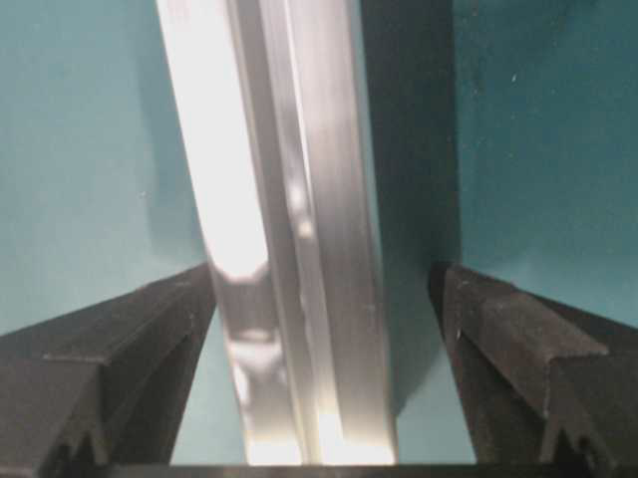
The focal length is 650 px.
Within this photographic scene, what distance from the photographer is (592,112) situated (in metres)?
0.15

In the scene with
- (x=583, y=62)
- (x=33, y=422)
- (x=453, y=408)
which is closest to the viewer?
(x=33, y=422)

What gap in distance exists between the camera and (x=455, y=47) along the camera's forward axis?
0.15m

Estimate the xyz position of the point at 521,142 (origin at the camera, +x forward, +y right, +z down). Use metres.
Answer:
(0.157, 0.050, -0.026)

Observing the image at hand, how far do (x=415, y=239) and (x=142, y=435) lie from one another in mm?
84

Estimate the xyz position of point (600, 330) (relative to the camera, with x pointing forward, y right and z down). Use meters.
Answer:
(0.099, 0.044, 0.012)

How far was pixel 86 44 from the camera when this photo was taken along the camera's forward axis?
15.3 centimetres

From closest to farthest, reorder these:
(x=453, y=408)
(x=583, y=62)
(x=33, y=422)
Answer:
(x=33, y=422) < (x=583, y=62) < (x=453, y=408)

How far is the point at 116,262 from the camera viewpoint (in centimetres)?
17.7

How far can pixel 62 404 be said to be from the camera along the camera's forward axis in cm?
7.7

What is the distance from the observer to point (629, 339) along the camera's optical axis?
0.309 ft

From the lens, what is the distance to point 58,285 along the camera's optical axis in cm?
18.1

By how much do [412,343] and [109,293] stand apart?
0.09m

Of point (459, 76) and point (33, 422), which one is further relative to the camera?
point (459, 76)

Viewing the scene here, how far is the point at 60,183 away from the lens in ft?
0.55

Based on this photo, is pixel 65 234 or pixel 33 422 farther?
pixel 65 234

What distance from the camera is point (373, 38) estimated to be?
0.15 metres

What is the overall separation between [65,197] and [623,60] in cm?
14.1

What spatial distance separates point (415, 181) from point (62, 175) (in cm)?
9.0

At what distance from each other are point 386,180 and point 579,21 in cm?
5.6

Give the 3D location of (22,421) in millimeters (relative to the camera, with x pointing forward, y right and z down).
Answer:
(74, -33, 20)

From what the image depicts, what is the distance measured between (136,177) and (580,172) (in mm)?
111
